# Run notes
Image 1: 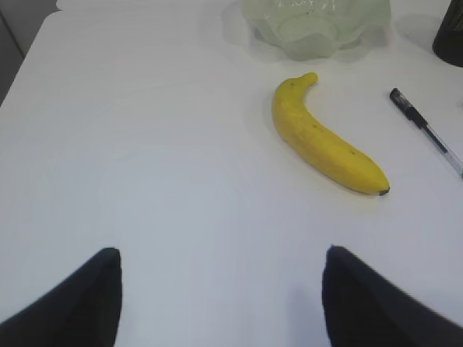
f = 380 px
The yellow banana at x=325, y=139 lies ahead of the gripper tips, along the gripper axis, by 30 cm.
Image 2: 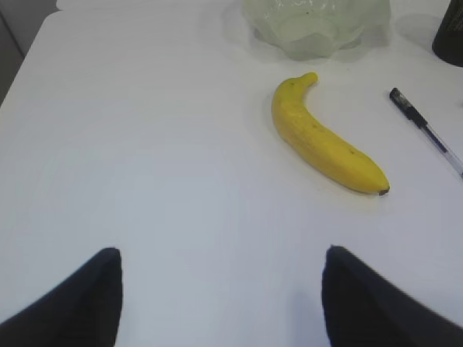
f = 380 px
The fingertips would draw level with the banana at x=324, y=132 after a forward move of 31 cm.
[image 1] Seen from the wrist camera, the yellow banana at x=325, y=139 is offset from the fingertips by 11 cm right.
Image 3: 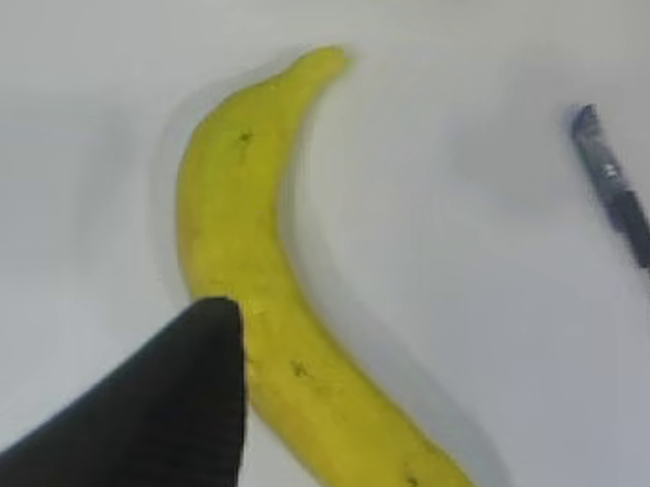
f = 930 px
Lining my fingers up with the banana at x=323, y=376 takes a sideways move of 5 cm left.
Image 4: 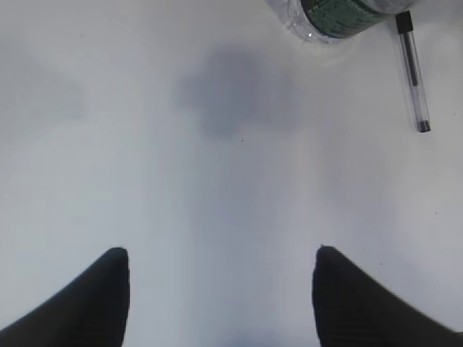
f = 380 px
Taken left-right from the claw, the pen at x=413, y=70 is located 16 cm right.
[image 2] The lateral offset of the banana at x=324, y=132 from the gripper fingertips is 11 cm right.
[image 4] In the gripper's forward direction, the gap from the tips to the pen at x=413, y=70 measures 24 cm.
